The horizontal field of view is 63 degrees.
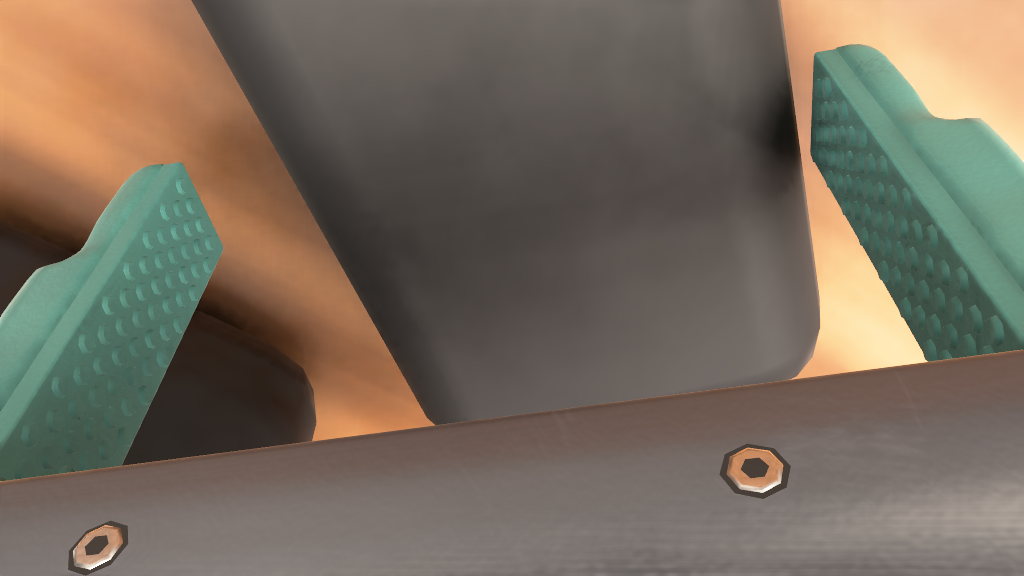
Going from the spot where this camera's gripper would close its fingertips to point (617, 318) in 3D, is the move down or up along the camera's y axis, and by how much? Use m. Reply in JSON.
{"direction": "down", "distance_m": 0.029}

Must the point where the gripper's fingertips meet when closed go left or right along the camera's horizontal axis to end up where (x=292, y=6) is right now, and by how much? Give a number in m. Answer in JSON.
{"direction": "left", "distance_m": 0.029}

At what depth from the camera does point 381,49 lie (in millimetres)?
124

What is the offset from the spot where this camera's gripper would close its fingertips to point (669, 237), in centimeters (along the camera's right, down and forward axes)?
(3.0, 1.5, -0.6)

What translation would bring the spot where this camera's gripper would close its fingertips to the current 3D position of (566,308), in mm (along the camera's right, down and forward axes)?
(13, 27, 4)

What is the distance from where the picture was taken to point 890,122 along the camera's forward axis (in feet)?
0.383

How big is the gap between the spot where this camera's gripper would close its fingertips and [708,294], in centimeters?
4.6

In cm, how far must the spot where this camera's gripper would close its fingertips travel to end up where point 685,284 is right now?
4.1

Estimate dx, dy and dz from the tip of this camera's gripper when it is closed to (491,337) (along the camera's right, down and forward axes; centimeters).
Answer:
(-0.1, 3.3, 0.9)

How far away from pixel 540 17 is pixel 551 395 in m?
0.077

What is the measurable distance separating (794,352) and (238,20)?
0.117 metres

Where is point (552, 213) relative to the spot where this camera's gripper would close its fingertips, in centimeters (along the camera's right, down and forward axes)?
(1.0, 1.1, -0.9)

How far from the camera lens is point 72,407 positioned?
0.111 metres

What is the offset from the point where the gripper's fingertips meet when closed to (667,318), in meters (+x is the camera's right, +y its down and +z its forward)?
(0.032, 0.029, 0.006)

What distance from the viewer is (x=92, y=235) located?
135 millimetres

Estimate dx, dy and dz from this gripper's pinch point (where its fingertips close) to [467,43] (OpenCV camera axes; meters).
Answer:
(-0.004, -0.013, -0.027)

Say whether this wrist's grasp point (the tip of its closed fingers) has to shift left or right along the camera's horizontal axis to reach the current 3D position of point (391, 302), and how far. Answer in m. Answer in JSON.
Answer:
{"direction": "left", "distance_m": 0.019}

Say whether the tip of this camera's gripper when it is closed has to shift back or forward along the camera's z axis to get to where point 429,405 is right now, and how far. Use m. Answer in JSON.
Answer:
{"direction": "forward", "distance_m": 0.027}

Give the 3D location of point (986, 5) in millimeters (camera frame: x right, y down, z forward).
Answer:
(88, -52, 155)

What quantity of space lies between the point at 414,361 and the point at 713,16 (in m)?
0.085
